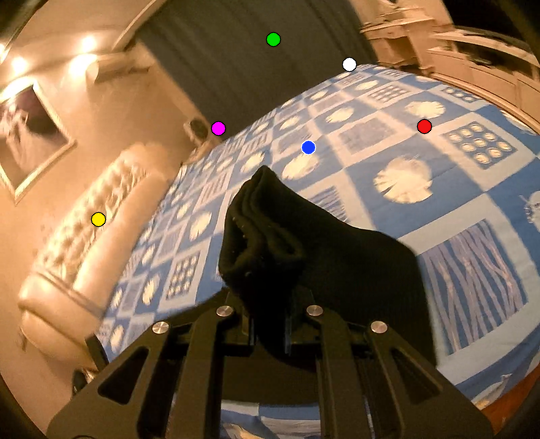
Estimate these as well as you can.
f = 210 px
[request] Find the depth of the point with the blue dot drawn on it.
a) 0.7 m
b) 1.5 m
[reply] a
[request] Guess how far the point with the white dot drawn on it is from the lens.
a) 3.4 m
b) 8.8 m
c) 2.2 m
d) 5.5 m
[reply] c
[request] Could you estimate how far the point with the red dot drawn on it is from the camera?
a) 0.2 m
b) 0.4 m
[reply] b
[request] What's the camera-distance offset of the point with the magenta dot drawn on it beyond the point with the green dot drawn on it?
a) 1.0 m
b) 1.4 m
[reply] a
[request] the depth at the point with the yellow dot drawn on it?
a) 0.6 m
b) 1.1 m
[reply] b
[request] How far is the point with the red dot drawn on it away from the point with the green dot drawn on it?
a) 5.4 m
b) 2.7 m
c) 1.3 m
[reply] b
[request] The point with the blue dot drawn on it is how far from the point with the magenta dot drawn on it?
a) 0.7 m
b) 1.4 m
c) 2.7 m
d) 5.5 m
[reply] c
